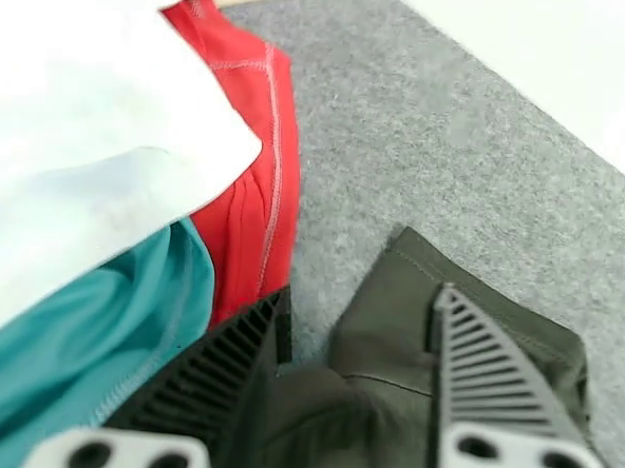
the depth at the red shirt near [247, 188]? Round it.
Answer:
Looks like 22 cm.
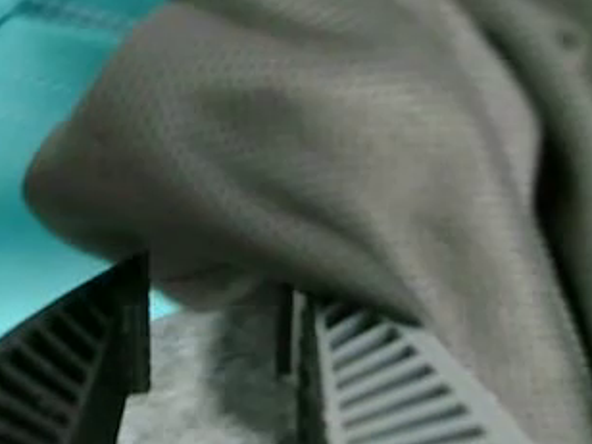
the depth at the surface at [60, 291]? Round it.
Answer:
Looks like 13 cm.
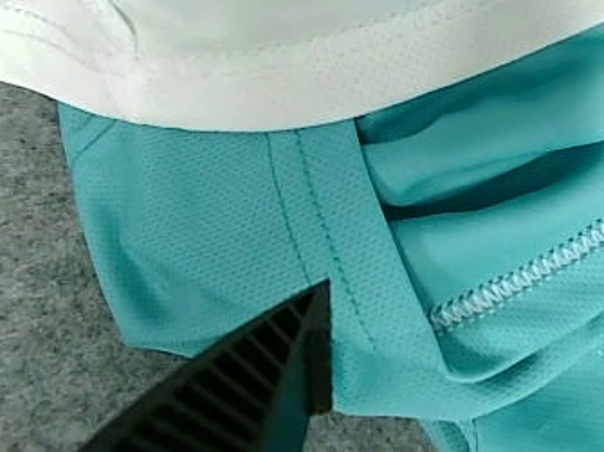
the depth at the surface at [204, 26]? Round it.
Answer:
Looks like 15 cm.
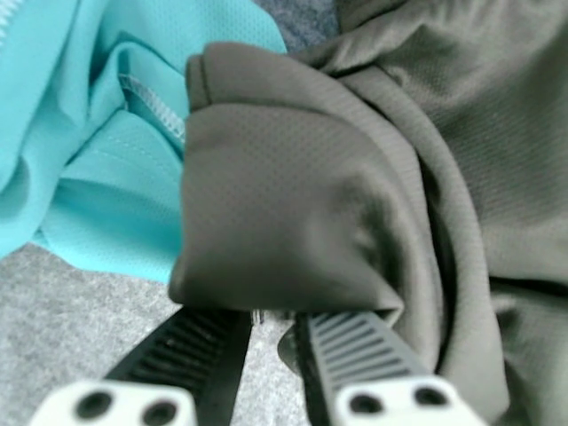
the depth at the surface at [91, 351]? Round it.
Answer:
Looks like 14 cm.
